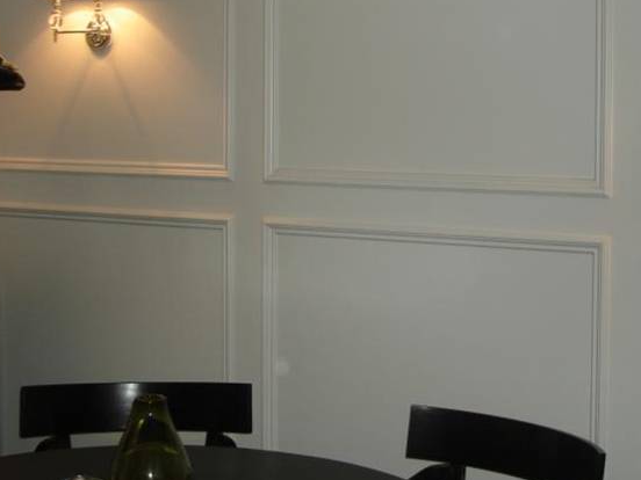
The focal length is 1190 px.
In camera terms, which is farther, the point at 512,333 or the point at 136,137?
the point at 136,137

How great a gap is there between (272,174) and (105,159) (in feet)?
2.34

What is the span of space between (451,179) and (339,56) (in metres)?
0.54

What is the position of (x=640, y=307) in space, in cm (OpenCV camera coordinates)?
(88, 19, 322)

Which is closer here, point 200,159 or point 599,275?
point 599,275

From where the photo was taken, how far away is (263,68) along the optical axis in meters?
3.80

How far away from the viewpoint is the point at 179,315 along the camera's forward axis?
4.06 m

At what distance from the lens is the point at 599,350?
329 cm

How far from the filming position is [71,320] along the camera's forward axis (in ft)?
14.2

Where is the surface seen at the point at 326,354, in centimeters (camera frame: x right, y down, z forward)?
(2, 36, 376)

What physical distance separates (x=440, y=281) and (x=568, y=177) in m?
0.51

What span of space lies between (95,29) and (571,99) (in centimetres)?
174

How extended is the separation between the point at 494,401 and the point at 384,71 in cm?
104

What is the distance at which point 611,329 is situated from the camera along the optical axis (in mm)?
3268

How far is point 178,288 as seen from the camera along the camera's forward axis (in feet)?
13.3

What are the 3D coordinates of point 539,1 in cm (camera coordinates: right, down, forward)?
(62, -68, 331)

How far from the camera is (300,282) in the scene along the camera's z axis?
12.4 feet

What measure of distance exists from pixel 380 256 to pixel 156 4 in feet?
3.94

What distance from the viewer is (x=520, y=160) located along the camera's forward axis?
3.37 m

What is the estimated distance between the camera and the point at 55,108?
431 cm

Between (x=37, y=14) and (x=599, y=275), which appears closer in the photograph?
(x=599, y=275)
